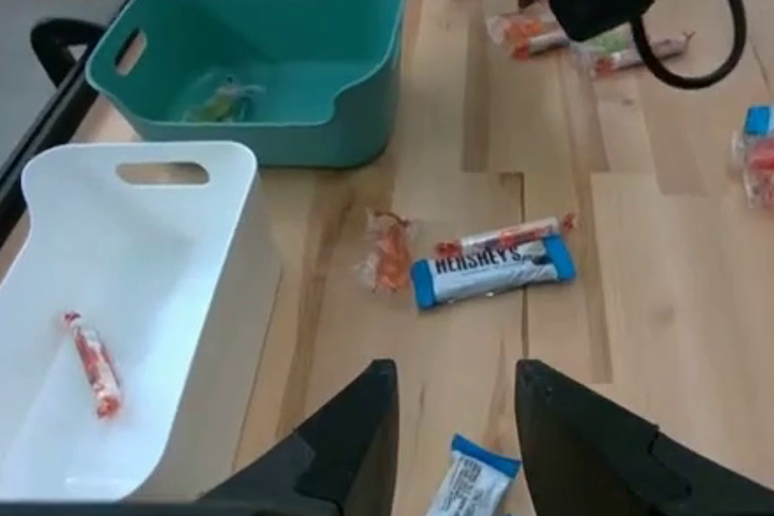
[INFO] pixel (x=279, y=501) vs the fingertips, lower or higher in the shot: Lower.
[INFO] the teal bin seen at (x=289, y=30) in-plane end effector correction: Left 105 millimeters, up 90 millimeters.
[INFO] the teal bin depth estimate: 455 millimeters.
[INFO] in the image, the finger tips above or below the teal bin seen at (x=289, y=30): Below.
